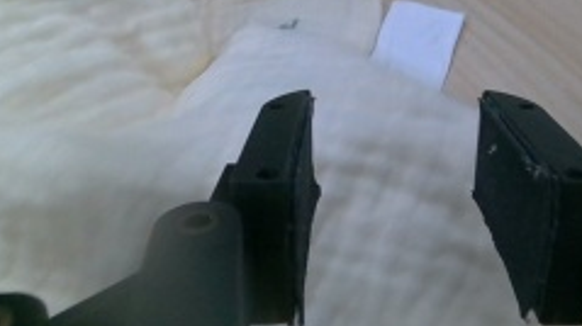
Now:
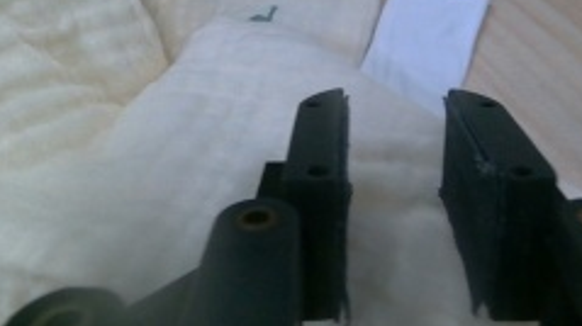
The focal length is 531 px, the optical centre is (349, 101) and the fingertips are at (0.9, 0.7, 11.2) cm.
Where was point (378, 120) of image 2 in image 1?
[392, 114]
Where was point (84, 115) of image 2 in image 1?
[148, 95]
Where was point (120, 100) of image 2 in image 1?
[171, 88]
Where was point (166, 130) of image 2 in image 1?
[215, 108]
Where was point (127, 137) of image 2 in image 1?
[184, 112]
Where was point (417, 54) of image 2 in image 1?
[410, 58]
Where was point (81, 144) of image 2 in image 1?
[148, 116]
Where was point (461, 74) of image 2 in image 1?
[443, 73]
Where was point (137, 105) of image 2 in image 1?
[191, 89]
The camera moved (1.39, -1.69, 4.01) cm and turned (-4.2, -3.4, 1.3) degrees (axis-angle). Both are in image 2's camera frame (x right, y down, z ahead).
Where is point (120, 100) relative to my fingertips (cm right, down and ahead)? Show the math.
Same point in image 1: (171, 88)
Lens distortion: small
With the camera's turn undone = (171, 88) rotated by (4.2, 3.4, -1.3) degrees = (204, 53)
Parallax in x = 204 - 120 = 84 px
Pixels from centre = 204 - 349 = -145 px
Depth = (focal length * move right - pixels from centre * move ahead) / parallax = (531 * 1.39 - (-145) * 4.01) / 84 = (738.09 - (-581.45)) / 84 = 1319.54 / 84 = 15.7 cm
Right of the camera = (x - centre x) * depth / focal length = (120 - 349) * 15.7 / 531 = -6.8 cm
Down from the camera = (y - centre y) * depth / focal length = (100 - 101) * 15.7 / 531 = 0.0 cm
Offset = (right, down, depth) - fingertips = (-6.8, 0.0, 15.7) - (0.9, 0.7, 11.2) = (-7.7, -0.7, 4.5) cm
Would closing now pinch that exact spot? no
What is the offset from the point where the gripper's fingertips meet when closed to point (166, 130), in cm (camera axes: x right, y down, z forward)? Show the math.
Same point in image 1: (215, 108)
Lens distortion: small
With the camera's turn undone = (215, 108) rotated by (4.2, 3.4, -1.3) degrees = (248, 72)
Parallax in x = 248 - 166 = 82 px
Pixels from centre = 248 - 349 = -101 px
Depth = (focal length * move right - pixels from centre * move ahead) / parallax = (531 * 1.39 - (-101) * 4.01) / 82 = (738.09 - (-405.01)) / 82 = 1143.1 / 82 = 13.9 cm
Right of the camera = (x - centre x) * depth / focal length = (166 - 349) * 13.9 / 531 = -4.8 cm
Down from the camera = (y - centre y) * depth / focal length = (130 - 101) * 13.9 / 531 = 0.8 cm
Offset = (right, down, depth) - fingertips = (-4.8, 0.8, 13.9) - (0.9, 0.7, 11.2) = (-5.7, 0.1, 2.7) cm
Would closing now pinch that exact spot? no
